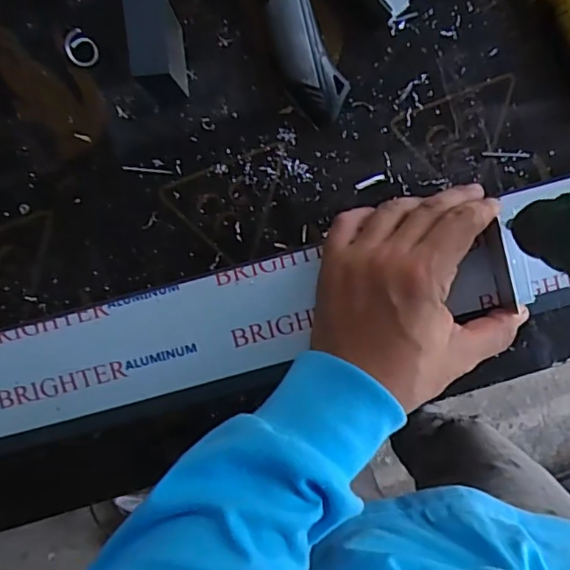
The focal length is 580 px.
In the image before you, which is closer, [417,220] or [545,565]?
[417,220]

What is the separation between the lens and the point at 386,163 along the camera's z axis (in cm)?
40.6

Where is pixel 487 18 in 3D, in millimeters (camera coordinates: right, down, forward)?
(140, -184, 400)

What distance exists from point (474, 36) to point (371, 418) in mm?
275

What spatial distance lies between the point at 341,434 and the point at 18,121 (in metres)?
0.294

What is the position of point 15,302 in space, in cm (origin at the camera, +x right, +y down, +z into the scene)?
(-18.6, 1.2, 39.9)

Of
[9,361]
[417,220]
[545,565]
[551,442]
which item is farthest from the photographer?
[551,442]

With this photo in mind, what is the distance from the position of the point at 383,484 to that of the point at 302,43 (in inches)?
41.77

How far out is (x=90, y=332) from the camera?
35.2 centimetres

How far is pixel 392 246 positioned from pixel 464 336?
0.211 feet

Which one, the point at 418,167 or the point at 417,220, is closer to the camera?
the point at 417,220

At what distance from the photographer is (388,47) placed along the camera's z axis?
1.302 ft

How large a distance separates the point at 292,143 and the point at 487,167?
0.139m

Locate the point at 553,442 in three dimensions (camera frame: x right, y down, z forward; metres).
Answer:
(0.585, 0.344, 1.260)

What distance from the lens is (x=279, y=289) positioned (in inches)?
13.84

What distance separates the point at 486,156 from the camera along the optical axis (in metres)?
0.409

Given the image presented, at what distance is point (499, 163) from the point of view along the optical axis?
41.0 cm

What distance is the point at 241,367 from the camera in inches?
14.05

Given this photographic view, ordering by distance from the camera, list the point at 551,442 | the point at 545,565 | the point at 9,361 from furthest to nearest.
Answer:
1. the point at 551,442
2. the point at 545,565
3. the point at 9,361

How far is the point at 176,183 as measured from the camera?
399 mm

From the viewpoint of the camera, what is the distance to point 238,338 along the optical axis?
354mm

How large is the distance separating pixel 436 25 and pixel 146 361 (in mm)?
297

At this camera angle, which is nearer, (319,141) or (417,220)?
(417,220)
